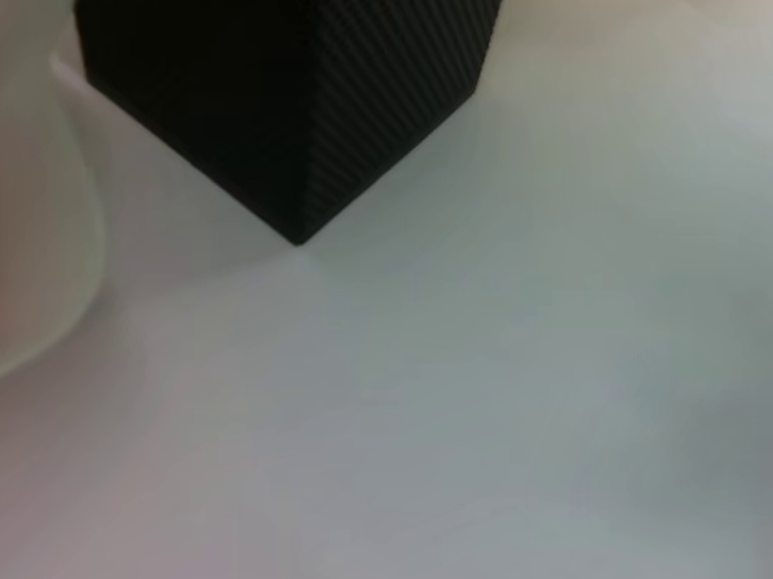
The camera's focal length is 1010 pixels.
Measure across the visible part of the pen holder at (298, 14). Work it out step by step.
Actual size ≈ 9.7 cm
Edge pixels: (80, 46), (489, 46)
Size in the image = 489 - 80 = 409 px
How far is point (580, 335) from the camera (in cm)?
24.7
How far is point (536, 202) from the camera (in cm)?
26.5
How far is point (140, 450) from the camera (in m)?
0.212
